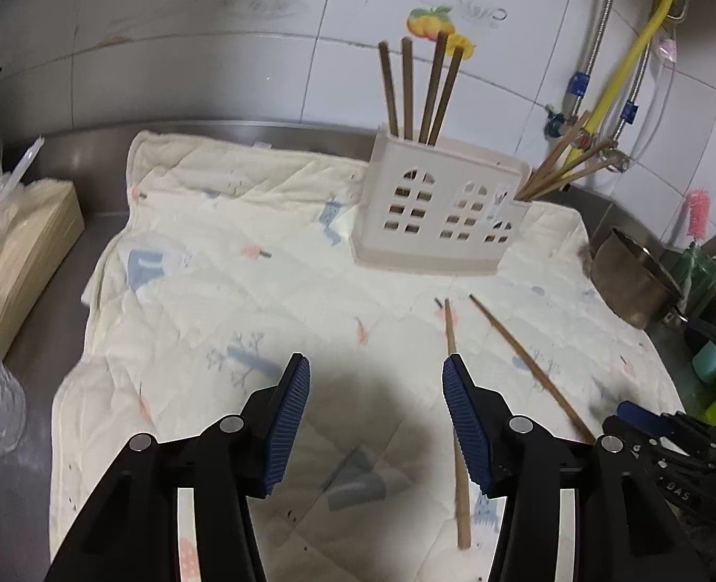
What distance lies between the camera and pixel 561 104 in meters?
0.381

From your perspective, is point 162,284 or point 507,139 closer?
point 162,284

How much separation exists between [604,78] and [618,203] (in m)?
0.288

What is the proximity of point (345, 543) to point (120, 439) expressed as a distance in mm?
157

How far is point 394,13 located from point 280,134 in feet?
0.670

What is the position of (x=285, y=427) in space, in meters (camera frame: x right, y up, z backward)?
(-0.021, -0.040, -0.087)

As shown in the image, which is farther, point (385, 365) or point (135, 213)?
point (135, 213)

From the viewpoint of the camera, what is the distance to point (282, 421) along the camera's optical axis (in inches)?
3.36

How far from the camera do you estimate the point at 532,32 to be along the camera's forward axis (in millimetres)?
295

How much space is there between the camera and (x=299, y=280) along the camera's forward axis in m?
0.310

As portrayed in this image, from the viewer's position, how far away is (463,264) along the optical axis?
367mm

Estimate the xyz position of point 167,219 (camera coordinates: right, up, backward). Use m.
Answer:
(-0.216, 0.078, -0.315)

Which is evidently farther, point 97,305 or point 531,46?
point 531,46

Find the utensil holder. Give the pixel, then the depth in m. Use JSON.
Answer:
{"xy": [438, 213], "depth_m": 0.312}

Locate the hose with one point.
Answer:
(631, 61)

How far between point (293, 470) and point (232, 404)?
0.204ft

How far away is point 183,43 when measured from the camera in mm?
249

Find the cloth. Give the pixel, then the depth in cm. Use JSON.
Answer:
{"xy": [204, 277], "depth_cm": 28.1}

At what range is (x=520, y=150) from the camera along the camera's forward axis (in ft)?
1.433

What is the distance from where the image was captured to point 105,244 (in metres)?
0.296
